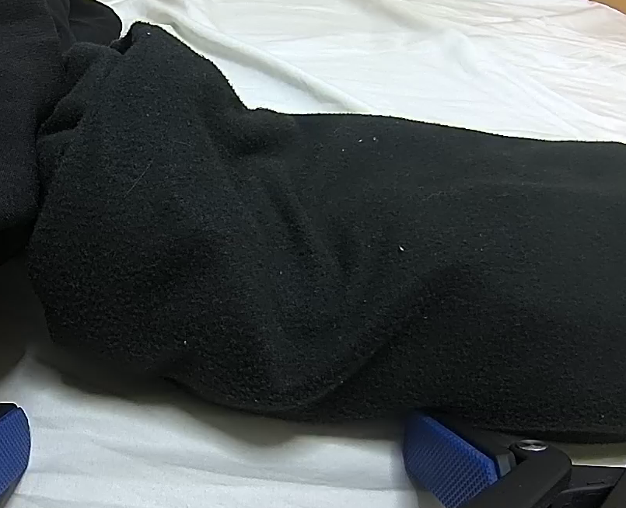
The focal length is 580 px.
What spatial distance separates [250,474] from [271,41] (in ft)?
1.25

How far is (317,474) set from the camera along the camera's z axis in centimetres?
15.2

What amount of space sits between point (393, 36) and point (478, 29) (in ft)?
0.47

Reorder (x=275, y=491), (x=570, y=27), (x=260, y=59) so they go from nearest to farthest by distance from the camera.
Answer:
(x=275, y=491) < (x=260, y=59) < (x=570, y=27)

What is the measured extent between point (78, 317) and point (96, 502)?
5.0 cm

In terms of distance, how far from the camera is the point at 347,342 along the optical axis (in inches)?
5.64

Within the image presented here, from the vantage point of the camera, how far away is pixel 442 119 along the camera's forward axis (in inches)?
14.33

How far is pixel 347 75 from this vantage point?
0.41 metres

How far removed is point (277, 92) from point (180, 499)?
0.28 metres

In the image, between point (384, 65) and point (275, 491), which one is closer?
point (275, 491)

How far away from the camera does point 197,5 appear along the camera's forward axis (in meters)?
0.53

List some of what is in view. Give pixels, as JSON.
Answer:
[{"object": "thick black fleece garment", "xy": [364, 264]}]

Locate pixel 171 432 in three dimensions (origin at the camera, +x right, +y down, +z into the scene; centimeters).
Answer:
(-3.9, 5.1, 15.5)

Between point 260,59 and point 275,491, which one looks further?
point 260,59

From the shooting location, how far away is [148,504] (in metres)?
0.14

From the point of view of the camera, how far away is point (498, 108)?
1.311 feet

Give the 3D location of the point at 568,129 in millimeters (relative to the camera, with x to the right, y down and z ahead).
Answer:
(191, -91, 391)

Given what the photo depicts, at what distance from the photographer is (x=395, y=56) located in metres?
0.46
